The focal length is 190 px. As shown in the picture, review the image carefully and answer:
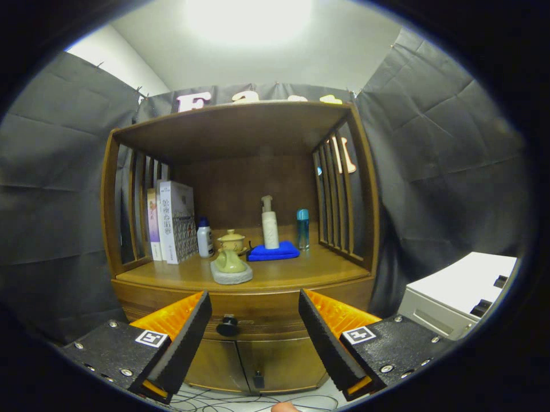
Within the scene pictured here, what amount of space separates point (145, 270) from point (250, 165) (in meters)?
0.511

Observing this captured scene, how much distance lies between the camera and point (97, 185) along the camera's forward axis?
2.132ft

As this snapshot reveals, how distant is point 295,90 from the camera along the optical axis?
1.162m

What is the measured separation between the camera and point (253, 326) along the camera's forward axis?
10.90 inches

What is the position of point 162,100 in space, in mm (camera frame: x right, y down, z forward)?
(-782, -918, 983)

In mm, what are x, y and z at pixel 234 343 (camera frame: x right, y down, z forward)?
(-69, 314, 270)

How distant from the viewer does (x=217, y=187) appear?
0.637 metres

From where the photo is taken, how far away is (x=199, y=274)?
35.4cm

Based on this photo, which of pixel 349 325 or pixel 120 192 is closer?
pixel 349 325

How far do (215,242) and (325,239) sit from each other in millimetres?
374

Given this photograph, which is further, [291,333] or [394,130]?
[394,130]

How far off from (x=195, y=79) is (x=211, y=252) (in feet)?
7.744

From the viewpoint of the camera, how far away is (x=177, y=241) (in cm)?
44.1

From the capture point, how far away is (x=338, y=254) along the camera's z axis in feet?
1.520

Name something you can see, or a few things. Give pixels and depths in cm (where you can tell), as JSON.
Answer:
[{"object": "brown wooden cabinet", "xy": [367, 189], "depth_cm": 31.8}, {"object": "bright ceiling light", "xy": [246, 18]}, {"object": "pale plain wall", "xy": [246, 63]}, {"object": "floor", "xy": [246, 403]}]

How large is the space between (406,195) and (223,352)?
1.144 metres

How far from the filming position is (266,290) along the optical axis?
0.289 meters

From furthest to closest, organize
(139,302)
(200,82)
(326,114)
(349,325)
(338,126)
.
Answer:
(200,82), (338,126), (326,114), (139,302), (349,325)
